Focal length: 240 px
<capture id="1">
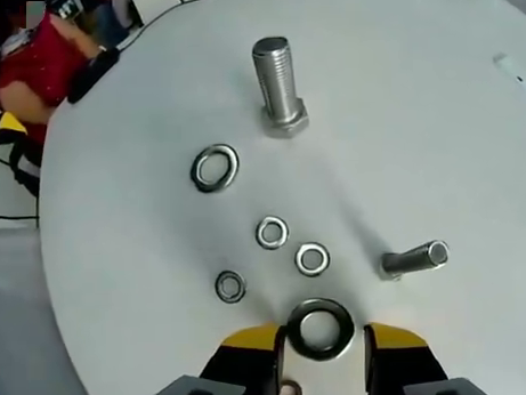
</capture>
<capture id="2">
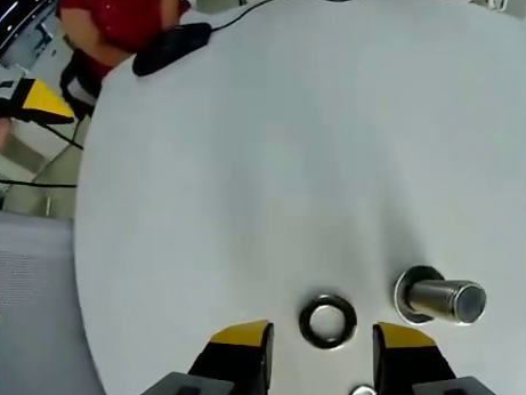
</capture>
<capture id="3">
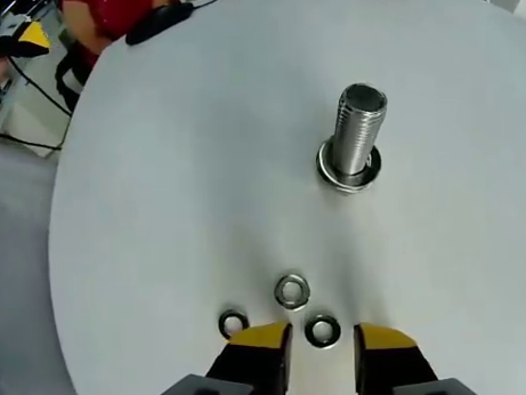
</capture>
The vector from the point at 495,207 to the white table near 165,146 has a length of 25.5 centimeters.
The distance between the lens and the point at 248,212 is 14.7 centimeters.
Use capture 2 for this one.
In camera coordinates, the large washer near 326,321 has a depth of 13.1 centimeters.
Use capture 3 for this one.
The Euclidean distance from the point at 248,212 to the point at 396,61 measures 19.0 centimeters.
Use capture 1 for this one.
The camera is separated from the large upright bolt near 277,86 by 12.3 centimeters.
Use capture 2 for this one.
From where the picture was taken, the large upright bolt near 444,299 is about 7.1 centimeters away.
